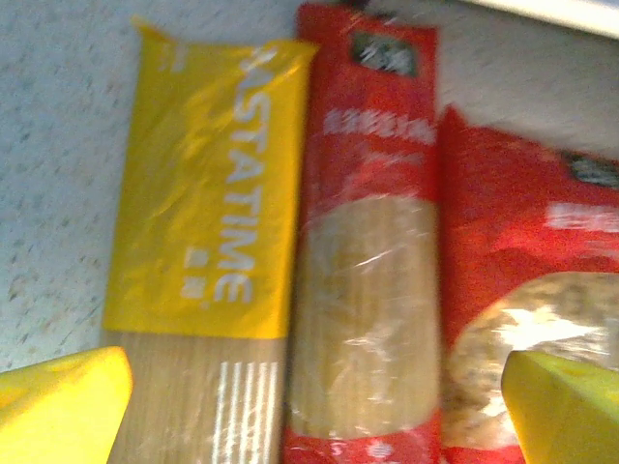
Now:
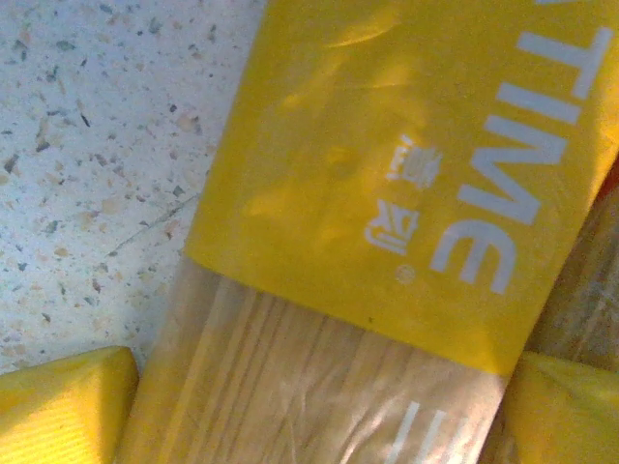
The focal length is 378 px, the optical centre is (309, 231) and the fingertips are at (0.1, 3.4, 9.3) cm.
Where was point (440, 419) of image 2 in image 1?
[238, 366]
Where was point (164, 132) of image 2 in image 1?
[80, 272]
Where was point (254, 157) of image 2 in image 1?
[124, 273]
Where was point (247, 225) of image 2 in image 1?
[127, 305]
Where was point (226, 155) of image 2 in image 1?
[113, 275]
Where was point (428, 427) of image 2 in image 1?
[234, 372]
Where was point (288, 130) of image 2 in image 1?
[136, 258]
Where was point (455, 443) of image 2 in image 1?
[250, 376]
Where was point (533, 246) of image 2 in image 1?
[257, 278]
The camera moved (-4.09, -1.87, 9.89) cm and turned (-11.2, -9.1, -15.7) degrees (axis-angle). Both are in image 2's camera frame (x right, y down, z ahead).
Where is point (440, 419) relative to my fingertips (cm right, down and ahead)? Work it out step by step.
Same point in image 1: (238, 366)
Lens distortion: small
Corrected for the turn = (238, 366) rotated by (11.2, 9.1, 15.7) degrees = (278, 271)
Disparity in x = 278 - 440 = -162 px
Pixels from centre = 278 - 309 = -31 px
Depth = (focal length * move right - pixels from centre * move ahead) / disparity = (378 * (-4.09) - (-31) * 9.89) / (-162) = (-1546.02 - (-306.59)) / (-162) = -1239.43 / (-162) = 7.7 cm
Right of the camera = (x - centre x) * depth / focal length = (440 - 309) * 7.7 / 378 = 2.7 cm
Down from the camera = (y - centre y) * depth / focal length = (419 - 231) * 7.7 / 378 = 3.8 cm
From the fingertips = (right, down, depth) - fingertips = (2.7, 3.8, 7.7) - (0.1, 3.4, 9.3) = (2.6, 0.4, -1.6) cm
Between the fingers? maybe
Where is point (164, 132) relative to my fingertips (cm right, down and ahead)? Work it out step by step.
Same point in image 1: (80, 272)
Lens distortion: small, but the parallax is too slight for a reliable depth
Depth by eye: about 9.2 cm
Right of the camera = (x - centre x) * depth / focal length = (164 - 309) * 9.2 / 378 = -3.5 cm
Down from the camera = (y - centre y) * depth / focal length = (132 - 231) * 9.2 / 378 = -2.4 cm
From the fingertips = (right, down, depth) - fingertips = (-3.5, -2.4, 9.2) - (0.1, 3.4, 9.3) = (-3.6, -5.8, -0.1) cm
Between the fingers? no
